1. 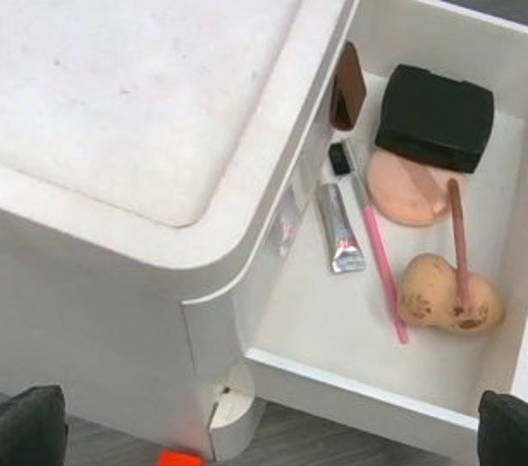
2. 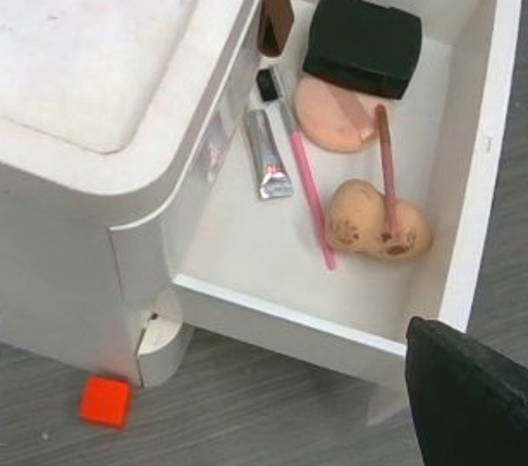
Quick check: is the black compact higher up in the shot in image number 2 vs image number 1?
yes
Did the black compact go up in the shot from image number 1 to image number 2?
yes
